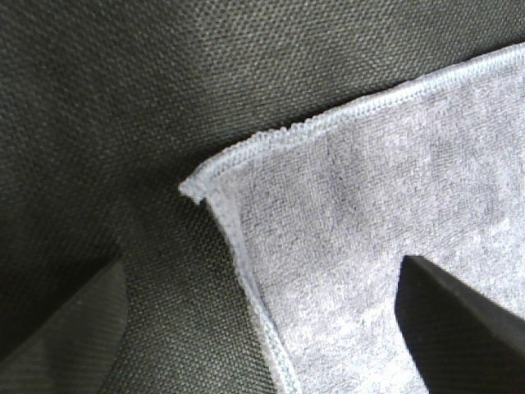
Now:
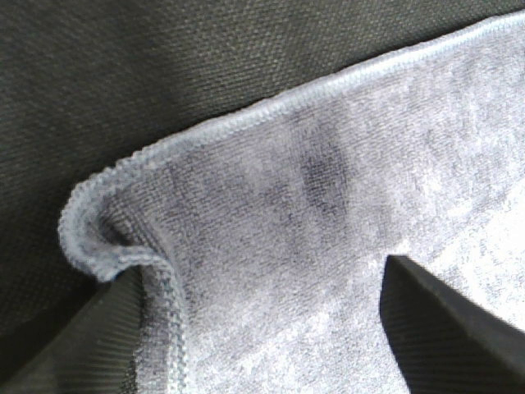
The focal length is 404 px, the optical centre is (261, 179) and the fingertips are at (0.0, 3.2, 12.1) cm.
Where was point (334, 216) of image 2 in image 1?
[451, 192]
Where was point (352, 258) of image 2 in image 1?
[461, 232]
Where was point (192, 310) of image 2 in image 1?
[332, 262]
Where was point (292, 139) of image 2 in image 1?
[427, 118]
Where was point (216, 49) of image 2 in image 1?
[372, 35]
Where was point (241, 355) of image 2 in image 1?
[364, 310]
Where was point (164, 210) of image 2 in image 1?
[317, 172]
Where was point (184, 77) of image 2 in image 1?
[344, 59]
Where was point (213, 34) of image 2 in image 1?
[371, 22]
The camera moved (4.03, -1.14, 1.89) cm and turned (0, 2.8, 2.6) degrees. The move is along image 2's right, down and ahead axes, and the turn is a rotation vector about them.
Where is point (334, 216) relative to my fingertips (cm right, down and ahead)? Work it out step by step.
Match in image 1: (451, 192)
Lens distortion: small
With the camera's turn undone = (451, 192) rotated by (0, -2.8, -2.6) degrees = (428, 184)
Disparity in x = 428 - 334 = 94 px
Pixels from centre = 428 - 261 = 167 px
Depth = (focal length * move right - pixels from centre * move ahead) / disparity = (404 * 4.03 - 167 * 1.89) / 94 = (1628.12 - 315.63) / 94 = 1312.49 / 94 = 14.0 cm
Right of the camera = (x - centre x) * depth / focal length = (334 - 261) * 14.0 / 404 = 2.5 cm
Down from the camera = (y - centre y) * depth / focal length = (216 - 179) * 14.0 / 404 = 1.3 cm
Offset = (right, down, depth) - fingertips = (2.5, 1.3, 14.0) - (0.0, 3.2, 12.1) = (2.5, -1.9, 1.9) cm
Between the fingers? no
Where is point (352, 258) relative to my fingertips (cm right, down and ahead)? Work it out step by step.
Match in image 1: (461, 232)
Lens distortion: small
With the camera's turn undone = (461, 232) rotated by (0, -2.8, -2.6) degrees = (439, 222)
Disparity in x = 439 - 352 = 87 px
Pixels from centre = 439 - 261 = 178 px
Depth = (focal length * move right - pixels from centre * move ahead) / disparity = (404 * 4.03 - 178 * 1.89) / 87 = (1628.12 - 336.42) / 87 = 1291.7 / 87 = 14.8 cm
Right of the camera = (x - centre x) * depth / focal length = (352 - 261) * 14.8 / 404 = 3.3 cm
Down from the camera = (y - centre y) * depth / focal length = (258 - 179) * 14.8 / 404 = 2.9 cm
Offset = (right, down, depth) - fingertips = (3.3, 2.9, 14.8) - (0.0, 3.2, 12.1) = (3.3, -0.3, 2.7) cm
Between the fingers? no
